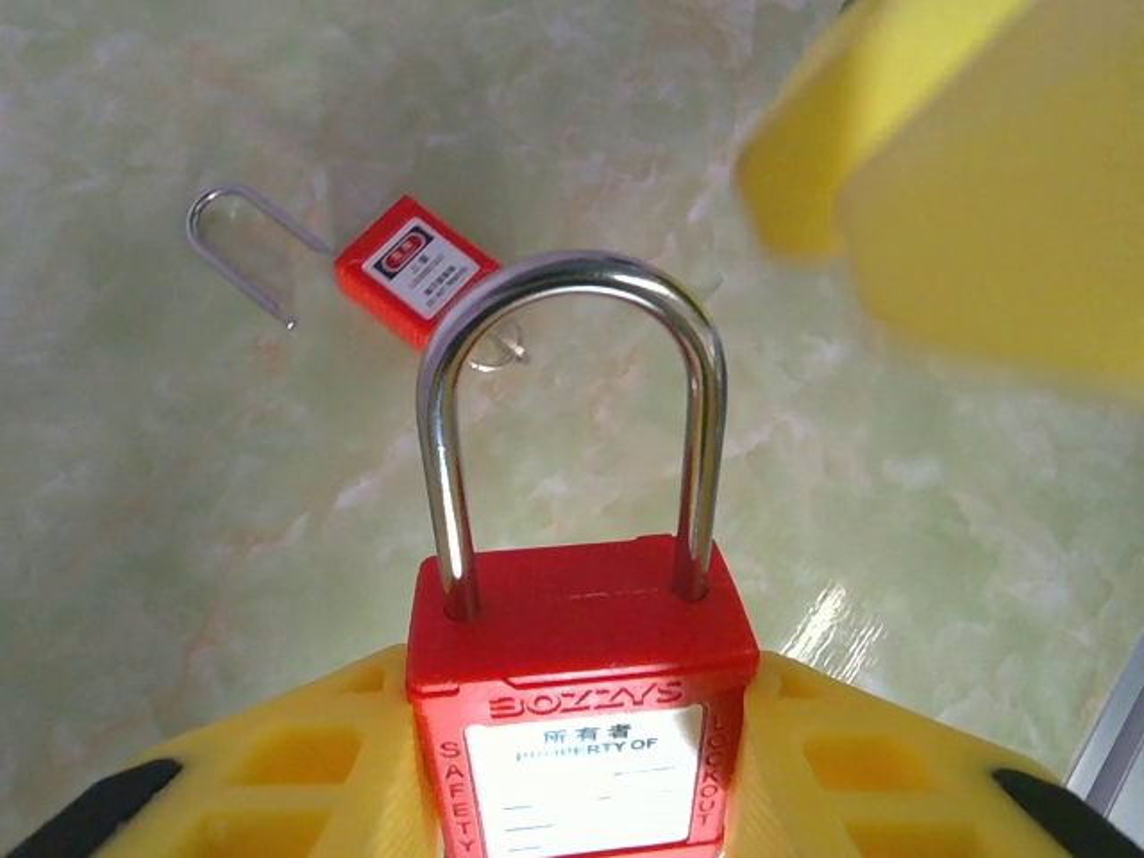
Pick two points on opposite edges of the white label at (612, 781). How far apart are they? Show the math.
Actual size: about 2.5 cm
Edges: (476, 794), (696, 774)
Size in pixels = sqrt((696 - 476)^2 + (794 - 774)^2) = 221 px
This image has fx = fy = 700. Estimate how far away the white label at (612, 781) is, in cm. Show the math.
Depth = focal length * actual size / size in pixels = 700 * 2.5 / 221 = 7.9 cm
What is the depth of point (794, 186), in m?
0.088
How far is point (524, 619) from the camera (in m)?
0.078
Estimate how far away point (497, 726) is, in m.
0.074
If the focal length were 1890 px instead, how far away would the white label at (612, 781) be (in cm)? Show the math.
Depth = focal length * actual size / size in pixels = 1890 * 2.5 / 221 = 21.4 cm
